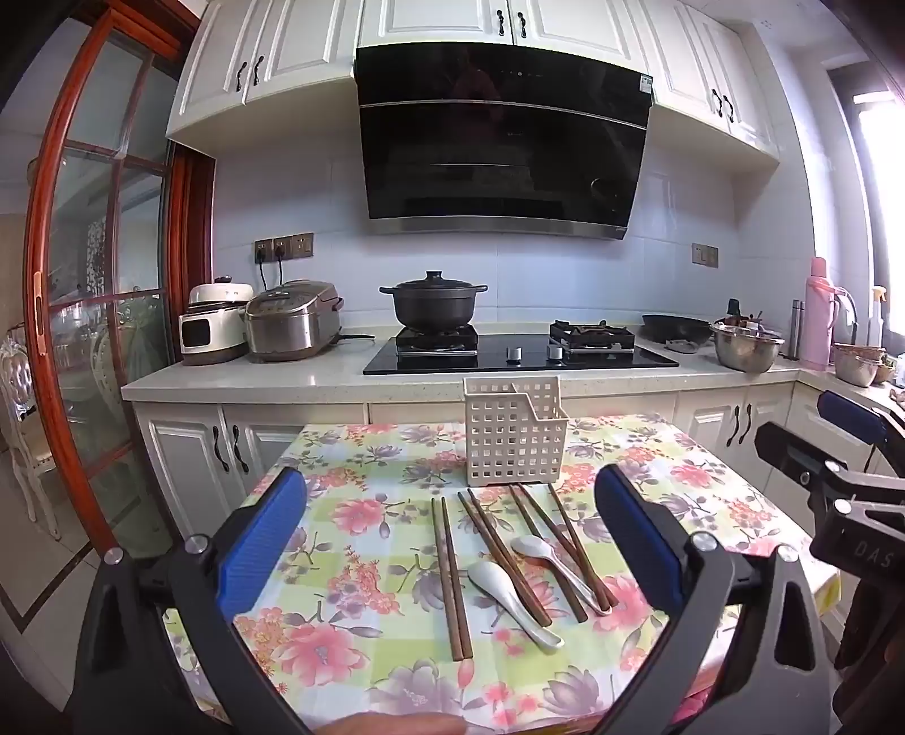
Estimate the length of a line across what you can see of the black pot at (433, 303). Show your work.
Actual size ≈ 26.1 cm
Edges: (395, 316), (485, 285)
Size in the image = √((485 − 395)² + (316 − 285)²) = 95 px
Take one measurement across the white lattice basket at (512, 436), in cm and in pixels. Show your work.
Actual size ≈ 14.0 cm
Edges: (466, 432), (566, 429)
Size in the image = √((566 − 466)² + (432 − 429)²) = 100 px
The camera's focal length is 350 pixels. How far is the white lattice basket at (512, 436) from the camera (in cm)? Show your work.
Depth = focal length × actual size ÷ size in the image = 350 × 14.0 ÷ 100 = 49.0 cm
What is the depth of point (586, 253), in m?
1.195
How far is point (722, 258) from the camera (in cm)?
118.8
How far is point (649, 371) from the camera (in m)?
0.730
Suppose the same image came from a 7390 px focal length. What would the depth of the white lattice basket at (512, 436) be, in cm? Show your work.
Depth = focal length × actual size ÷ size in the image = 7390 × 14.0 ÷ 100 = 1034.6 cm
